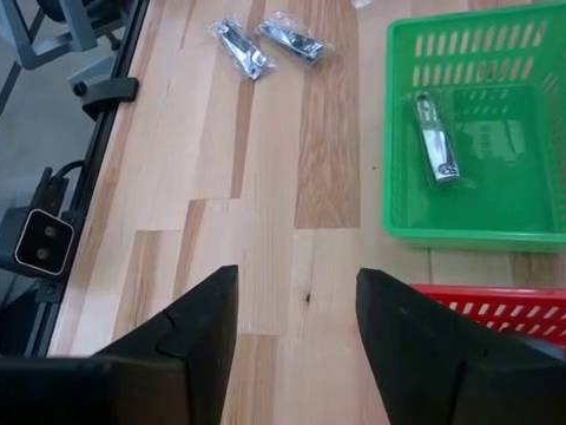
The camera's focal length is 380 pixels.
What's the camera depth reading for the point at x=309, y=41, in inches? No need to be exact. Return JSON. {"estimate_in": 13}
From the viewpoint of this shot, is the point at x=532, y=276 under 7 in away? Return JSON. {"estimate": false}
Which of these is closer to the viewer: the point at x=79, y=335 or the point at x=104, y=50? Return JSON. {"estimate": "point at x=79, y=335"}
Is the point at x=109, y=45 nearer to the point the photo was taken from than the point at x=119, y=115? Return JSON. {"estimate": false}
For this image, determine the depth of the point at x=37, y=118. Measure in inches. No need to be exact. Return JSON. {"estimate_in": 66}
